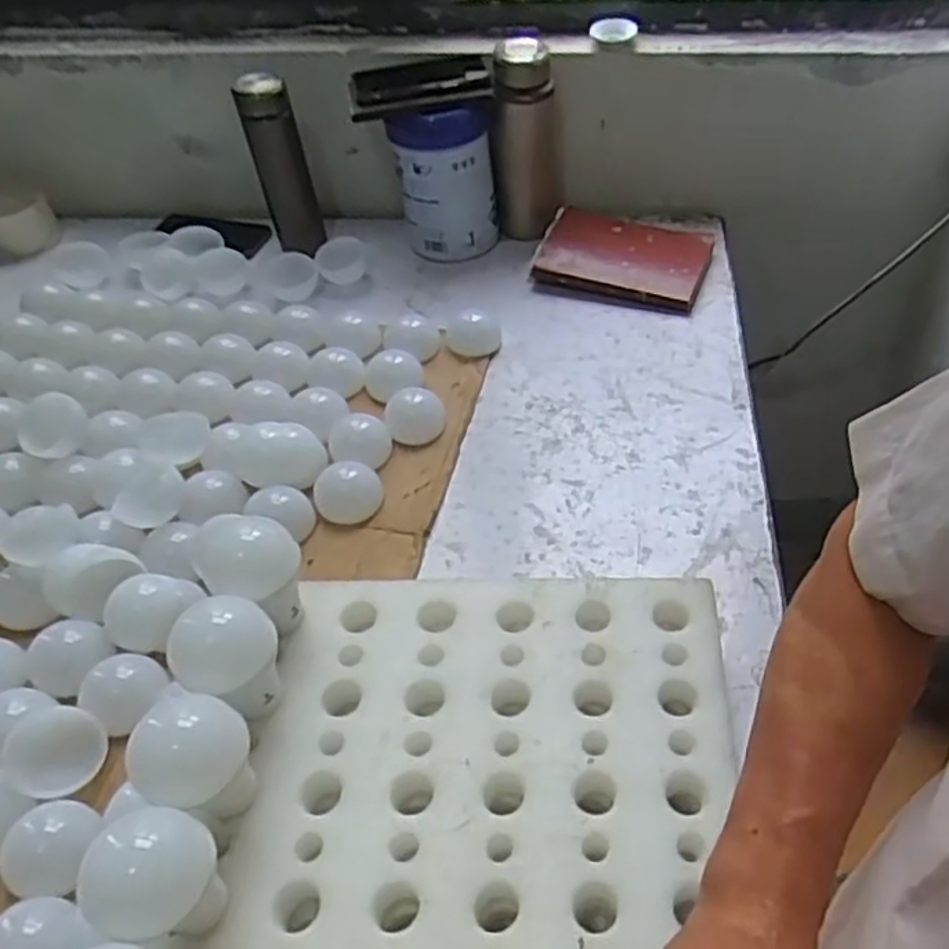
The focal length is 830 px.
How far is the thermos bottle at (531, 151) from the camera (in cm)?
107.9
